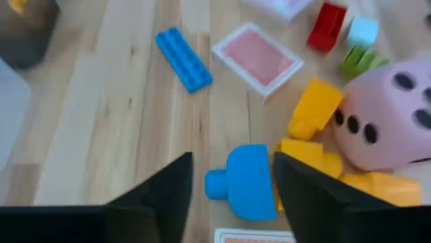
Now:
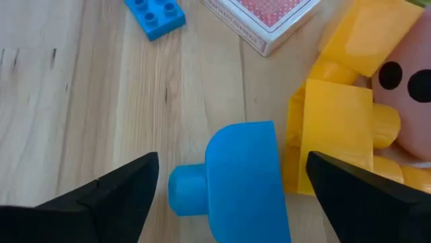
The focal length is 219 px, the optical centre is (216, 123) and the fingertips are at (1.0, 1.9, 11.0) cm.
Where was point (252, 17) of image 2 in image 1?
[255, 80]
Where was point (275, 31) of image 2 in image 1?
[268, 89]
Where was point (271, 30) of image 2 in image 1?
[266, 89]
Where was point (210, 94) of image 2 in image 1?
[228, 127]
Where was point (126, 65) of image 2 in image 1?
[175, 109]
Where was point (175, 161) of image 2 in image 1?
[207, 168]
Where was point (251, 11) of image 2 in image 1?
[254, 76]
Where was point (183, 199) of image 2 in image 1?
[213, 189]
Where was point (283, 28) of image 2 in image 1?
[273, 88]
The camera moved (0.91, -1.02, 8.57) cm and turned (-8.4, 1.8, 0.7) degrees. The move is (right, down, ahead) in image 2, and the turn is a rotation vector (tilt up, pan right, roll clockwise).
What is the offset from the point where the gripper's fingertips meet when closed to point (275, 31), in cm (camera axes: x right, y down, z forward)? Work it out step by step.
In image 1: (268, 89)
Lens distortion: small
Corrected for the turn = (268, 89) rotated by (8.4, -1.8, -0.7) degrees = (262, 55)
Parallax in y = 55 − 31 = 24 px
Pixels from centre = 55 − 123 = -68 px
Depth = (focal length × move down − pixels from centre × move ahead) / parallax = (219 × (-1.02) − (-68) × 8.57) / 24 = (-223.38 − (-582.76)) / 24 = 359.38 / 24 = 15.0 cm
Right of the camera = (x − centre x) × depth / focal length = (275 − 216) × 15.0 / 219 = 4.0 cm
Down from the camera = (y − centre y) × depth / focal length = (31 − 123) × 15.0 / 219 = -6.3 cm
From the fingertips = (right, down, depth) − fingertips = (4.0, -6.3, 15.0) − (1.0, 1.9, 11.0) = (3.0, -8.2, 4.0) cm
Between the fingers? no
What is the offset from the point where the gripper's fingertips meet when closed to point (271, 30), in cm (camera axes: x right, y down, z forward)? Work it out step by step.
In image 1: (266, 89)
Lens distortion: small
Corrected for the turn = (266, 89) rotated by (8.4, -1.8, -0.7) degrees = (260, 55)
Parallax in y = 55 − 30 = 25 px
Pixels from centre = 55 − 123 = -68 px
Depth = (focal length × move down − pixels from centre × move ahead) / parallax = (219 × (-1.02) − (-68) × 8.57) / 25 = (-223.38 − (-582.76)) / 25 = 359.38 / 25 = 14.4 cm
Right of the camera = (x − centre x) × depth / focal length = (271 − 216) × 14.4 / 219 = 3.6 cm
Down from the camera = (y − centre y) × depth / focal length = (30 − 123) × 14.4 / 219 = -6.1 cm
From the fingertips = (right, down, depth) − fingertips = (3.6, -6.1, 14.4) − (1.0, 1.9, 11.0) = (2.6, -8.0, 3.4) cm
Between the fingers? no
